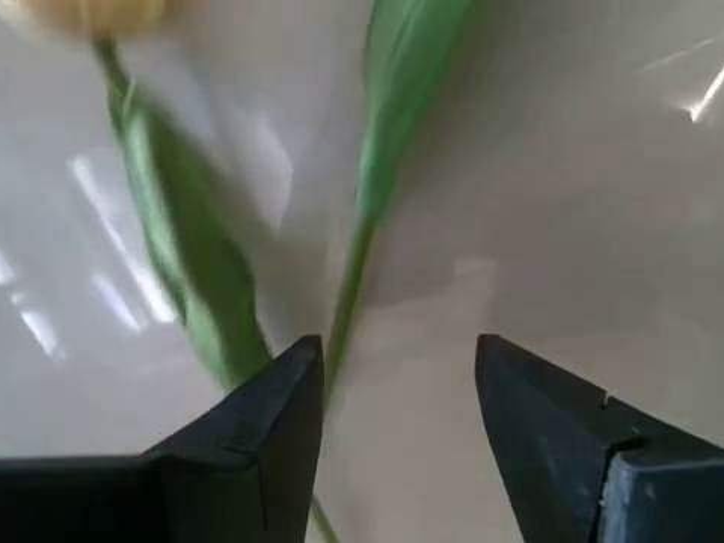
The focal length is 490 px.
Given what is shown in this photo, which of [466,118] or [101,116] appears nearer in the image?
[466,118]

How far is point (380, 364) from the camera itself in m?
0.13

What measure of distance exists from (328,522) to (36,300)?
0.12 metres

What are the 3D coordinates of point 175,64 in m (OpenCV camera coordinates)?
(-0.044, -0.049, 0.114)

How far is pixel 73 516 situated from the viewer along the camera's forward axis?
35 mm

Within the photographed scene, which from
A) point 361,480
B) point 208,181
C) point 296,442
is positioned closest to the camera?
point 296,442

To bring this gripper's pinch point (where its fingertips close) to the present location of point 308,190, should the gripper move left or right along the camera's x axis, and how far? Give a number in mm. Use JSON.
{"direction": "left", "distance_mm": 23}

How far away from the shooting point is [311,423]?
86 millimetres

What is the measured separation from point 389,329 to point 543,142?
5.5 cm

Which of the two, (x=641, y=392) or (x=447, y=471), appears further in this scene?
(x=447, y=471)

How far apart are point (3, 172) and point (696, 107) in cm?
18.0

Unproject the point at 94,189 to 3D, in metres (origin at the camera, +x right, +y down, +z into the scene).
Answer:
(-0.075, -0.023, 0.137)

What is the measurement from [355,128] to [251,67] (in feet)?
0.09

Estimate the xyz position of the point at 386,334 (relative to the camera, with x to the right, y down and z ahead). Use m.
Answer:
(0.006, 0.016, 0.121)

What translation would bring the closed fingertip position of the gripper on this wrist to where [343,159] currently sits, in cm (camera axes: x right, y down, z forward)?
(-1.5, -4.4, 0.2)

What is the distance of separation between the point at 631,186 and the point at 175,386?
0.14 meters

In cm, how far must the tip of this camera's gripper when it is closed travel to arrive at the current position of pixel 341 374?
2.8

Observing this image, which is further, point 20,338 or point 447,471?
point 20,338

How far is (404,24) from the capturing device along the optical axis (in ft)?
0.28

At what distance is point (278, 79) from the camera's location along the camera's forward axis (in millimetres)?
109

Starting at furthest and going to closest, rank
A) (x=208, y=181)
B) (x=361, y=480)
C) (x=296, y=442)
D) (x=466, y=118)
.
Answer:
(x=361, y=480) > (x=208, y=181) > (x=466, y=118) > (x=296, y=442)

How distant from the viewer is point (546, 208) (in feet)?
0.33

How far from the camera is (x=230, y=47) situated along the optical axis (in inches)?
4.30

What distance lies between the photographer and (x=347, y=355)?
127 mm

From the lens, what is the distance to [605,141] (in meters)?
0.09

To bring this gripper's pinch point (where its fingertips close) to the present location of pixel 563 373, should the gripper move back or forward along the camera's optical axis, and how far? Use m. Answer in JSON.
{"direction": "back", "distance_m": 0.025}

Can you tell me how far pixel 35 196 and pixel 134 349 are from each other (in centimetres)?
5.5
